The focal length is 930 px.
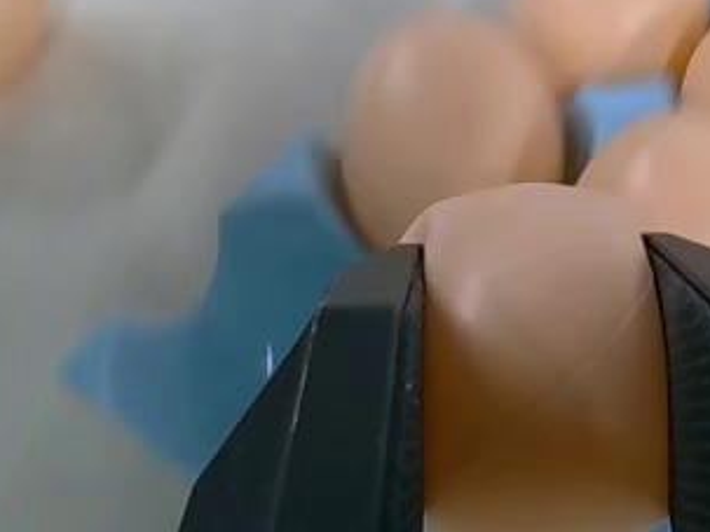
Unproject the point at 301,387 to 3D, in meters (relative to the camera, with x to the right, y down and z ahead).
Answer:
(-0.004, 0.009, 0.071)

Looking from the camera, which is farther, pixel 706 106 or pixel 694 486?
pixel 706 106

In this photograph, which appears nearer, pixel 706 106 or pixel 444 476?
pixel 444 476

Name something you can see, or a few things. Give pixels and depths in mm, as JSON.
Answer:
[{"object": "egg", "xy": [537, 340], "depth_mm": 86}]

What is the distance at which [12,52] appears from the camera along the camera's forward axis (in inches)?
8.85

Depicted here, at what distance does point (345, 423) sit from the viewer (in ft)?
0.220

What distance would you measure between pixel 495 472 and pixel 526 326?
1.4 centimetres

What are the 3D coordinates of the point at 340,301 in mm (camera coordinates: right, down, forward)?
(-1, 3, 78)

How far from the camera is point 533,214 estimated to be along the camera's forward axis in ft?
0.317

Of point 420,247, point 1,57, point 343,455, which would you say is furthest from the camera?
point 1,57

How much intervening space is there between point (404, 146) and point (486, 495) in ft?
0.268

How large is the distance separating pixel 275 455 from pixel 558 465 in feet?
0.104

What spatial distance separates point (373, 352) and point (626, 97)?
0.126 metres

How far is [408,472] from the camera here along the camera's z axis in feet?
0.235

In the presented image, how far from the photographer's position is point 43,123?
24.5 cm

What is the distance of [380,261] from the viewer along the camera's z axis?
3.57 inches

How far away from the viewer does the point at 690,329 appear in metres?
0.077

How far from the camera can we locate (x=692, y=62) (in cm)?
18.2
